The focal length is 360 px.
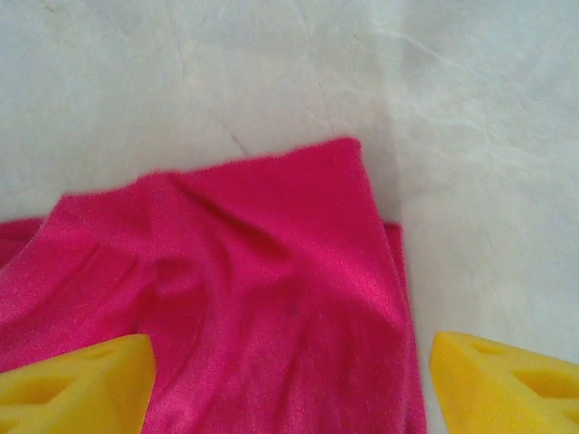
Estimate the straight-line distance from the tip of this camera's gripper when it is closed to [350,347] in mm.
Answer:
34

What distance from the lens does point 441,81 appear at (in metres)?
0.10

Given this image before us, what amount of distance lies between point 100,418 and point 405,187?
0.10 meters

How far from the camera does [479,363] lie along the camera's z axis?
0.07 metres

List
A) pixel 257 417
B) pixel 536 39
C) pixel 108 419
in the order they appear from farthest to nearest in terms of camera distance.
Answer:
1. pixel 257 417
2. pixel 536 39
3. pixel 108 419

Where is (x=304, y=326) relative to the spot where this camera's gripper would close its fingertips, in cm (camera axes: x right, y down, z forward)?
(0.5, 0.2, 3.0)

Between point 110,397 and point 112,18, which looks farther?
point 112,18

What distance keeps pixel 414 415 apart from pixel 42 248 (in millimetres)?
145

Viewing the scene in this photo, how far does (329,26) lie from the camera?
0.357 ft

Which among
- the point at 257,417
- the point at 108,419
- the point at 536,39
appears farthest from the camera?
the point at 257,417

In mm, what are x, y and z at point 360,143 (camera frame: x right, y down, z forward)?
(24, -24, 112)

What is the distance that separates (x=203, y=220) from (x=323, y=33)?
0.239 feet

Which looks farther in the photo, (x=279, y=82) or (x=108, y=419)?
(x=279, y=82)

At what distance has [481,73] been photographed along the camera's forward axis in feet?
0.33

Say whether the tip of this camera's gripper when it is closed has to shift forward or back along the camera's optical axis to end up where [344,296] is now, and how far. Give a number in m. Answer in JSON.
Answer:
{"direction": "forward", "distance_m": 0.025}

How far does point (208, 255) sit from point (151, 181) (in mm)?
35

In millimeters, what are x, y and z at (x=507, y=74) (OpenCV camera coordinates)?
(63, -41, 99)

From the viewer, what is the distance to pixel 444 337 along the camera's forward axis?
0.283 ft

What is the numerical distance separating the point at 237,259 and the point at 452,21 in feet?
0.32

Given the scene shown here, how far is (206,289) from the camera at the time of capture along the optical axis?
12.6cm

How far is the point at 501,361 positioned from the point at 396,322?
41 millimetres

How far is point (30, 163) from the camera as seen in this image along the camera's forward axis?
0.478 feet

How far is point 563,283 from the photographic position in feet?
0.34

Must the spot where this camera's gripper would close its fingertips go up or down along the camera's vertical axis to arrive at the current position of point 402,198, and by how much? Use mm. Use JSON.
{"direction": "up", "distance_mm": 41}

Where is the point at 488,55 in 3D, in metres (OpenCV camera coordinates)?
(0.058, -0.046, 0.100)

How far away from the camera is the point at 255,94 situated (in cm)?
11.8
